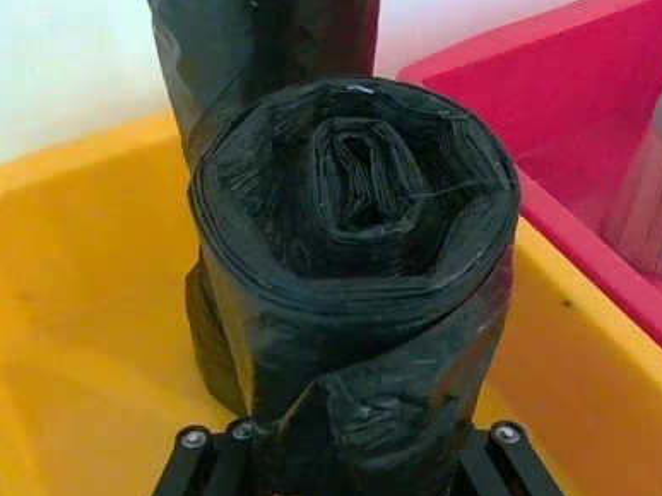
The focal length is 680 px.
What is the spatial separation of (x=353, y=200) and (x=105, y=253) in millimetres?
171

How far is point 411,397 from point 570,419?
0.465 ft

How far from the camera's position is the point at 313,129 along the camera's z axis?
112mm

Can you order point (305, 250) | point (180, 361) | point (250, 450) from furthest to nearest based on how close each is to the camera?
1. point (180, 361)
2. point (250, 450)
3. point (305, 250)

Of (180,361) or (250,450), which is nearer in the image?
(250,450)

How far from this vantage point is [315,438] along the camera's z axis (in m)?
0.100

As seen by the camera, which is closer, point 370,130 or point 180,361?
point 370,130

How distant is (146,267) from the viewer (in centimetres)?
26.6

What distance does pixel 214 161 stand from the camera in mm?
103

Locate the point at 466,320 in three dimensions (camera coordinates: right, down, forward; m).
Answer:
(0.018, 0.010, 0.089)

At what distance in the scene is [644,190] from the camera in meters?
0.271

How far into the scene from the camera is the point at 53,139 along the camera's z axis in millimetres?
240

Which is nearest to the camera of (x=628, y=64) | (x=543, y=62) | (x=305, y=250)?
(x=305, y=250)

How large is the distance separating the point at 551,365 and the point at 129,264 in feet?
0.521

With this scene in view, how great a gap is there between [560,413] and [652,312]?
4.6 centimetres

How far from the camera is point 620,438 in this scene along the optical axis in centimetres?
19.4

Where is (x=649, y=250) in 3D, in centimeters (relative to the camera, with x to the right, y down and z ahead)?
(13.4, 0.1, 28.4)

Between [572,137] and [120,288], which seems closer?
[120,288]

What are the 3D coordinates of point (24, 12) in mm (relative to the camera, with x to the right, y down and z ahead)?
(-92, -71, 207)

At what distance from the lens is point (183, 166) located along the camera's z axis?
0.246 meters

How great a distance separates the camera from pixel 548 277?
201 millimetres

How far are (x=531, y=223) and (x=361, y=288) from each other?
0.491 feet

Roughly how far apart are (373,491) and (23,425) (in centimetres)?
17.2
